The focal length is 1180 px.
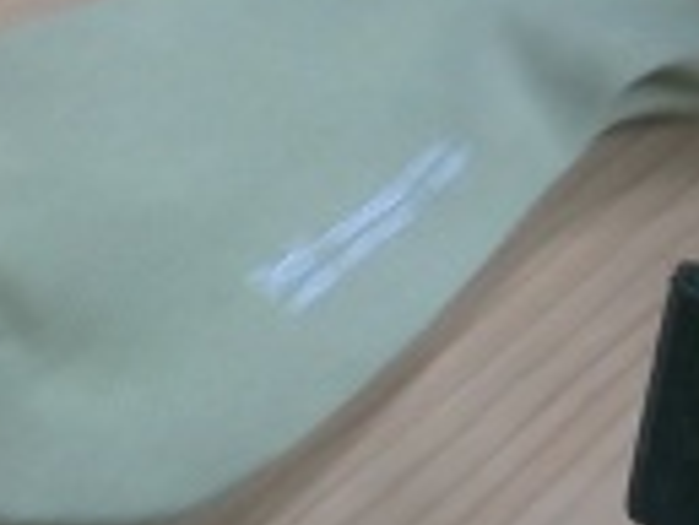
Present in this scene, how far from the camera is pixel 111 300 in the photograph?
176 millimetres

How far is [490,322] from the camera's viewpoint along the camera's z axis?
0.645 ft

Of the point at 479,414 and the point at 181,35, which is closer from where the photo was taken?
the point at 479,414

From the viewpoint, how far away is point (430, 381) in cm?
18.7

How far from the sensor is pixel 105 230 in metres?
0.183

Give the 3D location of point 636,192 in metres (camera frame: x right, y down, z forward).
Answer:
(0.048, -0.012, 0.223)

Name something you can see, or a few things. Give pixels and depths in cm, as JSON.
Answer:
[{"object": "sock", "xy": [224, 262], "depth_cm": 18.6}]

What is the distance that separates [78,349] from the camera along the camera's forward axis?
170mm

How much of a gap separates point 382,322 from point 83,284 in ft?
0.151

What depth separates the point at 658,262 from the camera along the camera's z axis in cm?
21.5

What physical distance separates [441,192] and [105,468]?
77 mm

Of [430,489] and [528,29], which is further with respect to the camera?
[528,29]

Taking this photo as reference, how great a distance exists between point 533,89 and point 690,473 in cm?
13.7

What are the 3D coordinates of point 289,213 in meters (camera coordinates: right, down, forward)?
(-0.010, -0.008, 0.195)

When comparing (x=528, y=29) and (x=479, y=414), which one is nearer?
(x=479, y=414)

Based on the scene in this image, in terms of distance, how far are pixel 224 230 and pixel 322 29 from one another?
5.2 centimetres

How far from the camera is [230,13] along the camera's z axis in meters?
0.217

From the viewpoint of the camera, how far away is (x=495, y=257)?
20.4 cm
